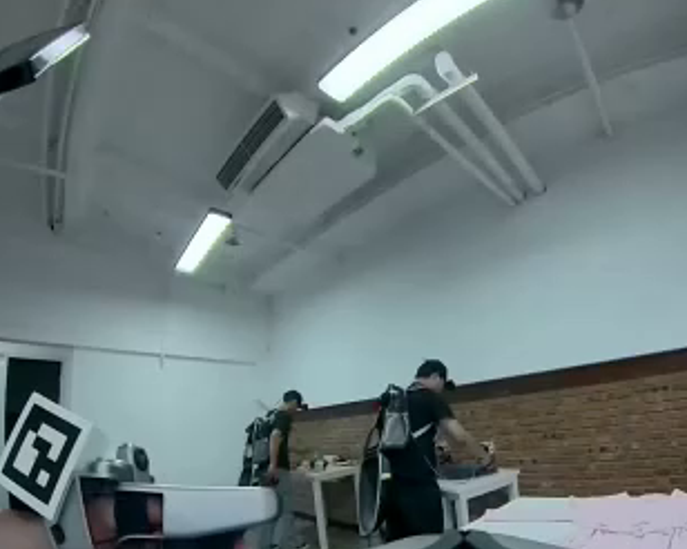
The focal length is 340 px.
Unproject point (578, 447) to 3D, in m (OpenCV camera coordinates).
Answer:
(1.495, 1.092, 1.619)

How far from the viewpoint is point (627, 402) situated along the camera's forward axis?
1473 millimetres

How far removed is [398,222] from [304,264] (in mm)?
1392

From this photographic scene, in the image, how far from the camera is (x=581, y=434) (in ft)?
5.38

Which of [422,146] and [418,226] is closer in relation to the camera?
[422,146]

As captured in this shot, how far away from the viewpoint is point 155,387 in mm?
3872

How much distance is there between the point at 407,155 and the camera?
280.4cm

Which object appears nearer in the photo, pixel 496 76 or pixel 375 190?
pixel 496 76

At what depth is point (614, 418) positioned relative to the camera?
1.50m

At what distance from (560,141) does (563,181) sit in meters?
0.35

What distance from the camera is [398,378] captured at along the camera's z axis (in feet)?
9.61

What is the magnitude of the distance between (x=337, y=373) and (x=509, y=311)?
2047mm

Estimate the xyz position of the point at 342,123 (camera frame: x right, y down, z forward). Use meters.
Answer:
(-0.037, -0.870, 2.033)

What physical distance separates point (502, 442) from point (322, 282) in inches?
112.07

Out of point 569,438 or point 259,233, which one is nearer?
point 569,438

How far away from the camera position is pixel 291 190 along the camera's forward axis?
2567 millimetres

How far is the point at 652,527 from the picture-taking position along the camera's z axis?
0.46m
